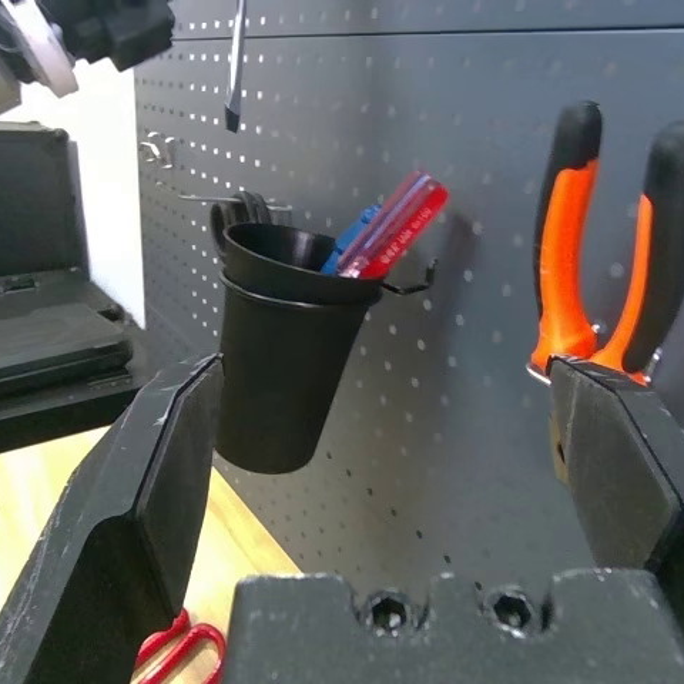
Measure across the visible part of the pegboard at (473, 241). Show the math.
Real span ≈ 28.7 cm
Edge pixels: (469, 35), (481, 582)
Apparent span = √((481 - 469)² + (582 - 35)²) = 547 px
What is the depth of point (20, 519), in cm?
51.2
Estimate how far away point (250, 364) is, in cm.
27.9
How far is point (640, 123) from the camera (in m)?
0.213
